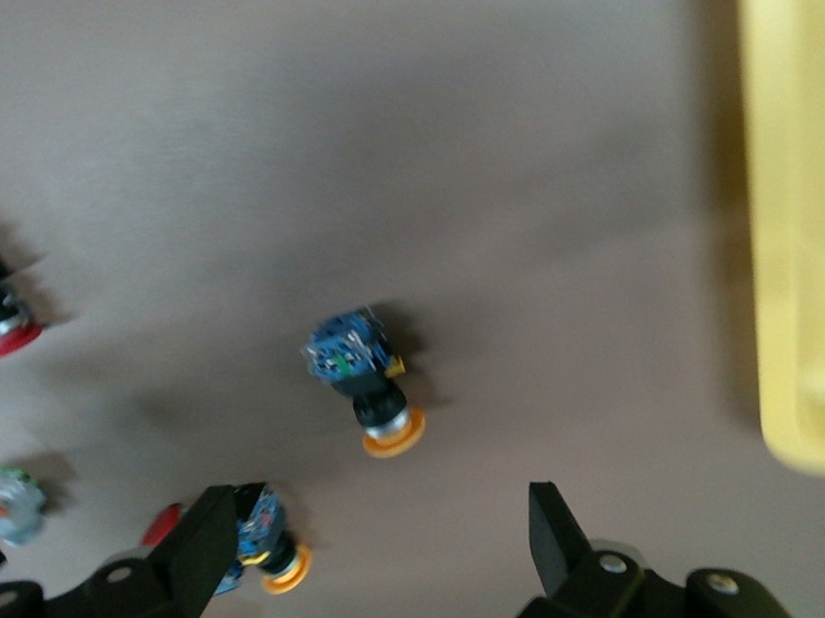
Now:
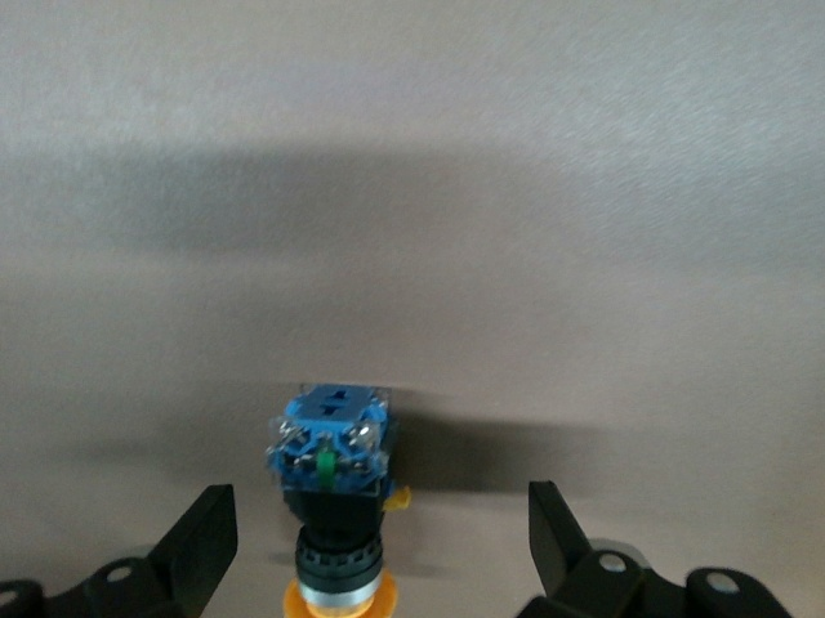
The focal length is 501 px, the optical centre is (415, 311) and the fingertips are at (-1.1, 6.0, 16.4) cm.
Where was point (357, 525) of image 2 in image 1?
[376, 387]
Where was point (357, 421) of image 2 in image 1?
[346, 334]
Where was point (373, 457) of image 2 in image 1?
[362, 351]
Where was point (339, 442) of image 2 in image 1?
[341, 348]
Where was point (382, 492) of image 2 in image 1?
[378, 368]
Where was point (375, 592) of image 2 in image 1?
[410, 418]
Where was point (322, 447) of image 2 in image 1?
[335, 354]
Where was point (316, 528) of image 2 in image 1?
[356, 396]
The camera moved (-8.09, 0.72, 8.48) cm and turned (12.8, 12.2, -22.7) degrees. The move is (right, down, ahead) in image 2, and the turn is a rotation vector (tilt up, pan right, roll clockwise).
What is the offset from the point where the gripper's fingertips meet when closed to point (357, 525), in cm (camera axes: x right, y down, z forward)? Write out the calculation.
Match in image 1: (376, 387)
Lens distortion: small
Without the rotation = (376, 387) rotated by (-12.8, -12.2, 22.7) degrees = (209, 465)
Parallax in x = 209 - 357 = -148 px
Pixels from centre = 209 - 415 = -206 px
Depth = (focal length × move right - pixels from centre × move ahead) / parallax = (501 × (-8.09) - (-206) × 8.48) / (-148) = (-4053.09 - (-1746.88)) / (-148) = -2306.21 / (-148) = 15.6 cm
Right of the camera = (x - centre x) × depth / focal length = (357 - 415) × 15.6 / 501 = -1.8 cm
Down from the camera = (y - centre y) × depth / focal length = (525 - 311) × 15.6 / 501 = 6.7 cm
Offset = (right, down, depth) - fingertips = (-1.8, 6.7, 15.6) - (-1.1, 6.0, 16.4) = (-0.7, 0.7, -0.8) cm
Between the fingers? yes
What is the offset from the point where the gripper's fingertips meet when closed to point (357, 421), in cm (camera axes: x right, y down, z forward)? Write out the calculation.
Match in image 1: (346, 334)
Lens distortion: small
Without the rotation = (346, 334) rotated by (-12.8, -12.2, 22.7) degrees = (204, 397)
Parallax in x = 204 - 357 = -153 px
Pixels from centre = 204 - 415 = -211 px
Depth = (focal length × move right - pixels from centre × move ahead) / parallax = (501 × (-8.09) - (-211) × 8.48) / (-153) = (-4053.09 - (-1789.28)) / (-153) = -2263.81 / (-153) = 14.8 cm
Right of the camera = (x - centre x) × depth / focal length = (357 - 415) × 14.8 / 501 = -1.7 cm
Down from the camera = (y - centre y) × depth / focal length = (421 - 311) × 14.8 / 501 = 3.2 cm
Offset = (right, down, depth) - fingertips = (-1.7, 3.2, 14.8) - (-1.1, 6.0, 16.4) = (-0.6, -2.8, -1.6) cm
Between the fingers? no
